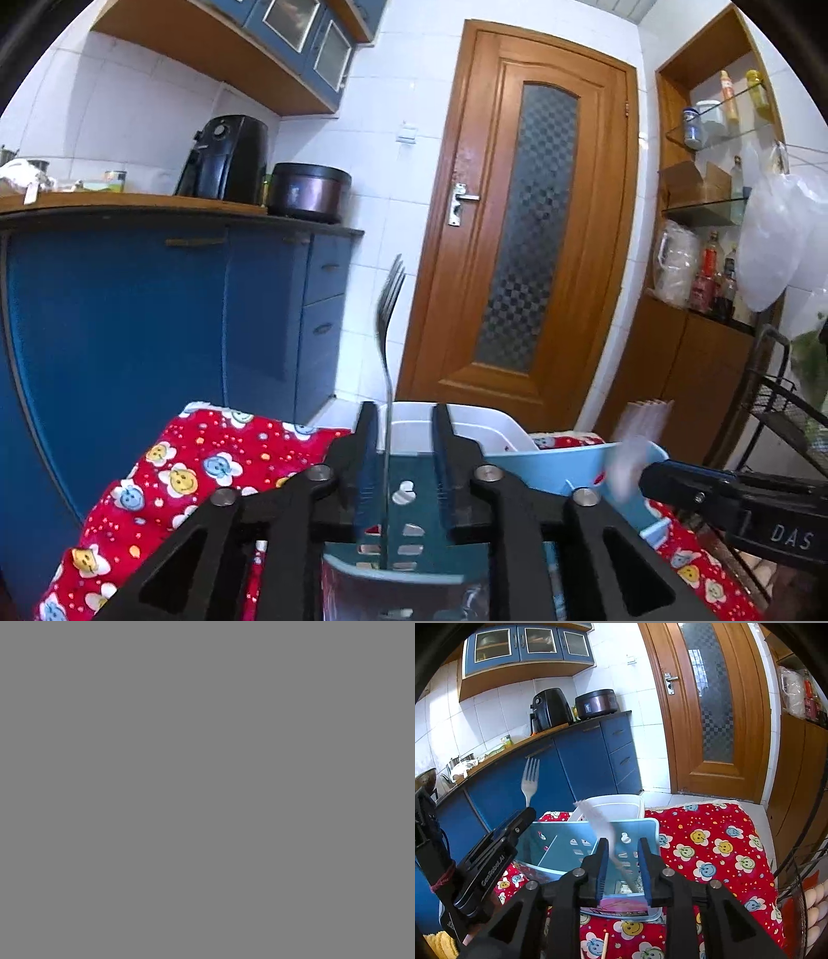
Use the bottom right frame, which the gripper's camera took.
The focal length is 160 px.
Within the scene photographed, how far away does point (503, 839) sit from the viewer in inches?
4.32

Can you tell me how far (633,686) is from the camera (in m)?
1.025

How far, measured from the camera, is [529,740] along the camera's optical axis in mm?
543

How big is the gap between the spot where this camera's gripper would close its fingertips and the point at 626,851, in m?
0.049

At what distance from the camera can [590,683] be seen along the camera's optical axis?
114.9 cm

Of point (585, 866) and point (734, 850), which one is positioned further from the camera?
point (734, 850)

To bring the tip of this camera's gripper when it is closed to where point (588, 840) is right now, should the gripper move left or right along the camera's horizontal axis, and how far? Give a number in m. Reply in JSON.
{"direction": "left", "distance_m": 0.041}

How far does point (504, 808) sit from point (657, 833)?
0.624 meters

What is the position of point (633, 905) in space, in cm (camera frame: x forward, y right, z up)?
(13.7, 1.2, -10.5)

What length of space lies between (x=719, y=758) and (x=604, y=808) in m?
1.134

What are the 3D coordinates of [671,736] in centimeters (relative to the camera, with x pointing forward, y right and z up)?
(113.6, 38.6, 52.9)

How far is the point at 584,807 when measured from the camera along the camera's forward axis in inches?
5.97

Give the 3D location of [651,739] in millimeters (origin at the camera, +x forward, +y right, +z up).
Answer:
(1251, 244, 529)

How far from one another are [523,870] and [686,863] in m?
0.243

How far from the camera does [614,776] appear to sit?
114.4 centimetres

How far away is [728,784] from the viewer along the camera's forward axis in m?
1.095

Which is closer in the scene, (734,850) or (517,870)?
(734,850)

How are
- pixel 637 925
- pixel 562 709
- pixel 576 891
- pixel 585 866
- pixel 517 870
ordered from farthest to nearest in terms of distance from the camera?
pixel 562 709, pixel 517 870, pixel 637 925, pixel 585 866, pixel 576 891

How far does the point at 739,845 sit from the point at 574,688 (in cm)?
172.2

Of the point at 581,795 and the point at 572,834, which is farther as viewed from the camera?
the point at 581,795

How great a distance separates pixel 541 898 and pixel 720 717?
1279 mm

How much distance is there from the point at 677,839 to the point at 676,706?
1.091m

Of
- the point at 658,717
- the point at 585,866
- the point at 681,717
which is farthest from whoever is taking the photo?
the point at 658,717

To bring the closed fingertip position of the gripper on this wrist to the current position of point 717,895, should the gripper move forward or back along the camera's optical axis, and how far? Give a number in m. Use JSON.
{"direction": "back", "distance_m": 0.072}

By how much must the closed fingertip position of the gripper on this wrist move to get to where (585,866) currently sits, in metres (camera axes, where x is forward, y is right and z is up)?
(-0.044, -0.023, -0.001)

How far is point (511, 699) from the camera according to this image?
0.759 m

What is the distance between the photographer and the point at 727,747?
0.955 m
